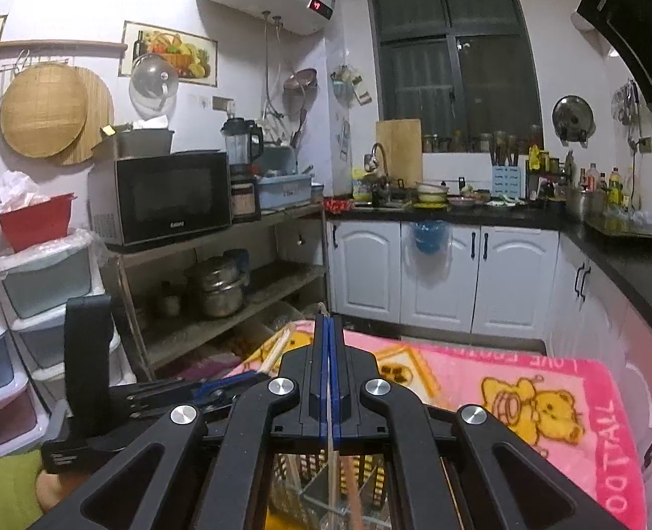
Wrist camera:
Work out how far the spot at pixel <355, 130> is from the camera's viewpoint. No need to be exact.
7 ft.
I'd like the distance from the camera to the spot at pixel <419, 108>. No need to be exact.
About 6 ft.
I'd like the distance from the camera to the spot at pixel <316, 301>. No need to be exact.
It's roughly 6 ft from the lens.
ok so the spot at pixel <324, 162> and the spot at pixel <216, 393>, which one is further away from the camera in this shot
The spot at pixel <324, 162> is further away.
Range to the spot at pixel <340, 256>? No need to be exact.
The camera is 6 ft from the spot at pixel <340, 256>.
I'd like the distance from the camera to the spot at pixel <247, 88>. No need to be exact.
I'd say 5 ft.
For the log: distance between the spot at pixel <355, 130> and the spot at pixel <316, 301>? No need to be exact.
Approximately 4 ft.
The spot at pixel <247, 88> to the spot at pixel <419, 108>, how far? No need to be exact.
I get 4 ft.
